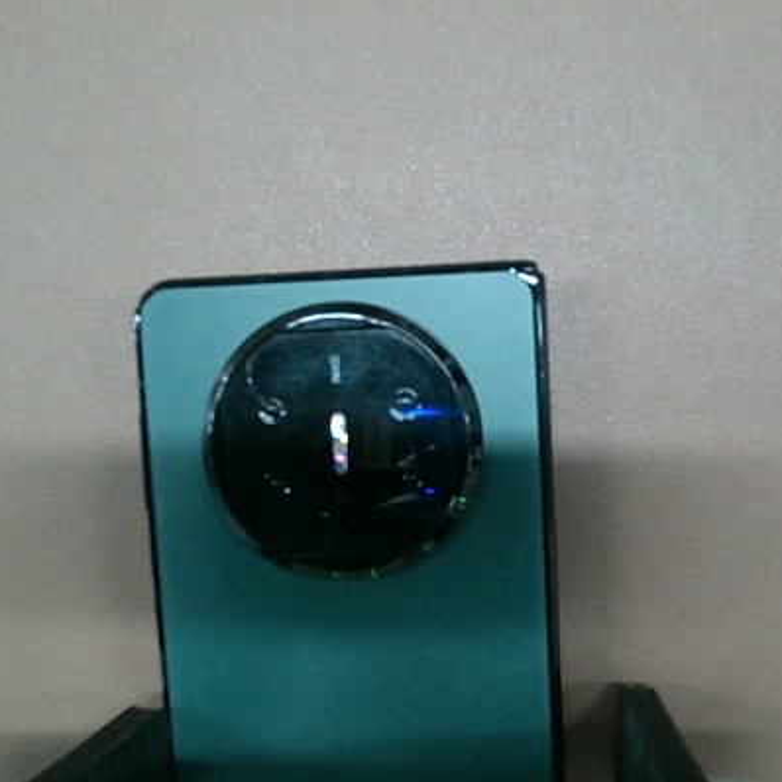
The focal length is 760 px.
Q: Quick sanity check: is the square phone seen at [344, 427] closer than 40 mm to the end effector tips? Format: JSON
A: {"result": false}
